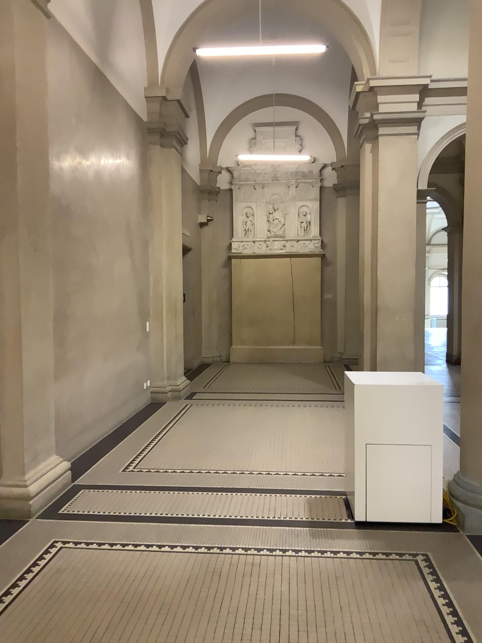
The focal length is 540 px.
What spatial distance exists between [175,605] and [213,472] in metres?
2.06

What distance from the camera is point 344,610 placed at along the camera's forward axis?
274 centimetres

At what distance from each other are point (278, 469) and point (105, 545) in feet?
6.06

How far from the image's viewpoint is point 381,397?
3719mm

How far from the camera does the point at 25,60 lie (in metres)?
4.07

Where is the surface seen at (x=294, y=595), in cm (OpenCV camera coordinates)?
(29, 150, 287)

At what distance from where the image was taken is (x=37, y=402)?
13.8ft

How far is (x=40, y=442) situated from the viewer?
4.27 metres

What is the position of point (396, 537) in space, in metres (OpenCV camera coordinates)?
(1.04, 1.48, 3.56)

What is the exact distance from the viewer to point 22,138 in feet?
13.0

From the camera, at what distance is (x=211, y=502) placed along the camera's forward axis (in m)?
4.18

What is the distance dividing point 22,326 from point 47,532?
147cm

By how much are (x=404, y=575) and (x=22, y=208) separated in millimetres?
3533

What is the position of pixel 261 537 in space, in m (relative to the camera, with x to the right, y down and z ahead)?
(0.14, 1.48, 3.56)

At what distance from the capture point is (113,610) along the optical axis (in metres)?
2.75

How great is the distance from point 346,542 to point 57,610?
1.78m

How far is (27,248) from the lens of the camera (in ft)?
13.1

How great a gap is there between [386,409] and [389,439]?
0.21m
